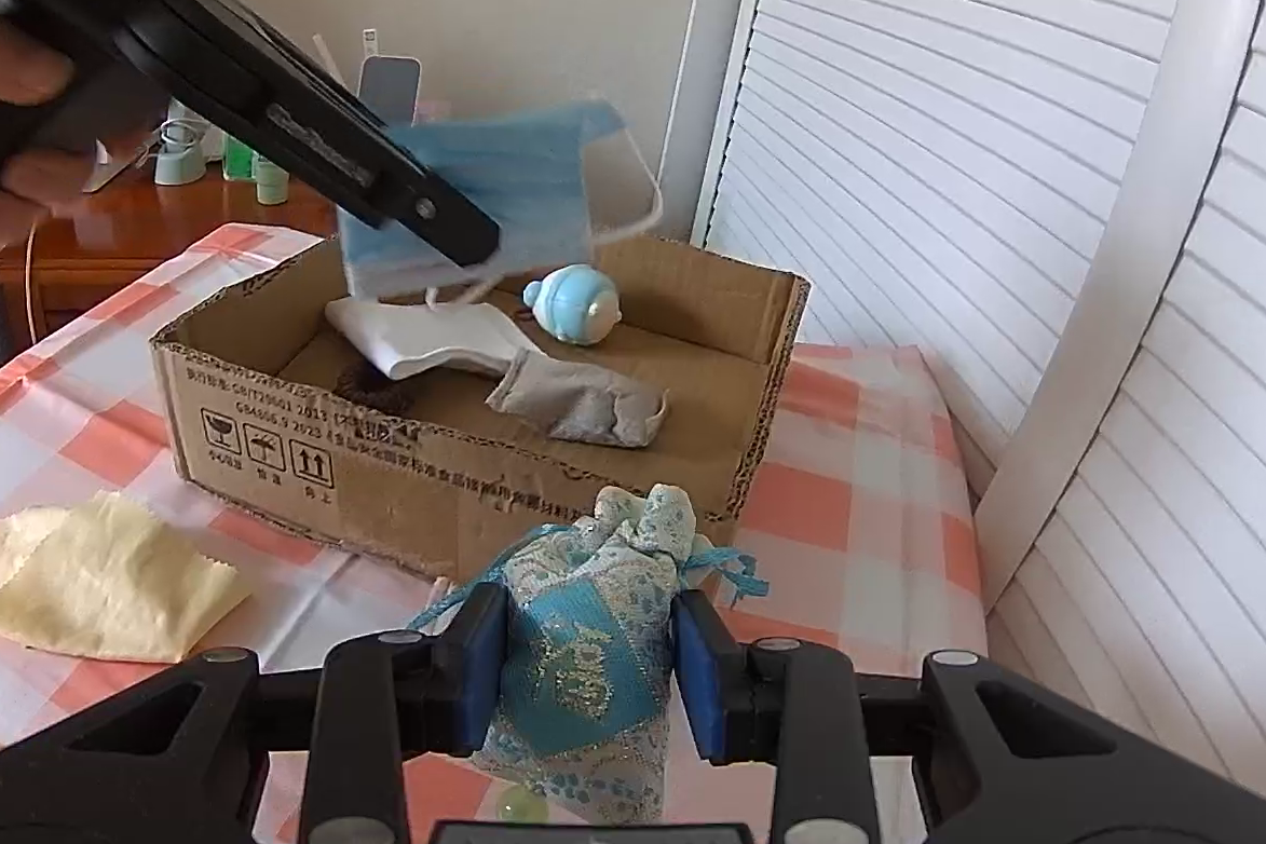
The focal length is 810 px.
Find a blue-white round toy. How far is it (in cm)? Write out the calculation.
Location: (575, 307)
Opposite edges: (538, 325), (615, 287)
Span in pixels = √((615 - 538)² + (325 - 287)²) = 86 px
True span ≈ 4.7 cm
Depth = focal length · true span / span in pixels = 810 · 4.7 / 86 = 44.3 cm
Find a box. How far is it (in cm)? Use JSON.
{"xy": [446, 458], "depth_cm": 27.6}
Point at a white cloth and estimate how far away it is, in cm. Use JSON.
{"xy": [435, 339], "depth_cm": 39.2}
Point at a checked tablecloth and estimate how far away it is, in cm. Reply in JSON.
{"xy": [855, 522], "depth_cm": 38.2}
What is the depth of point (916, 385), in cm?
50.9
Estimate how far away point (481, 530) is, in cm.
28.9
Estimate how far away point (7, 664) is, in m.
0.241
